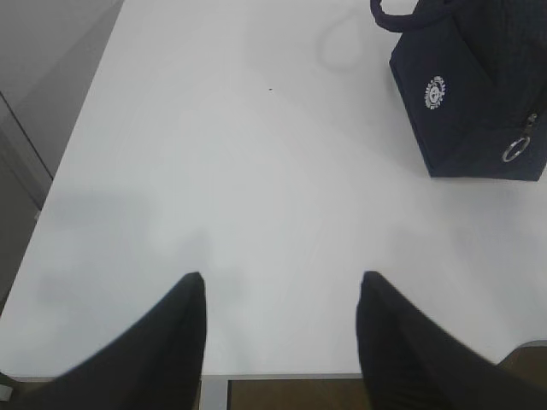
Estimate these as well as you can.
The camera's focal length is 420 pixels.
In this image, the depth of the bag seen at 470,95 is roughly 35.3 cm.
In camera coordinates, point 170,277 has a depth of 34.1 cm.
As the crow flies, point 380,284 to the bag seen at 470,95 is 30.0 cm.
The camera is separated from point 292,184 by 41.5 cm.
Point 380,284 is at a depth of 10.8 cm.
Point 357,151 lies at roughly 45.2 cm from the camera.
Measured in 3D, the distance from point 357,151 to point 72,341 is 31.6 cm.
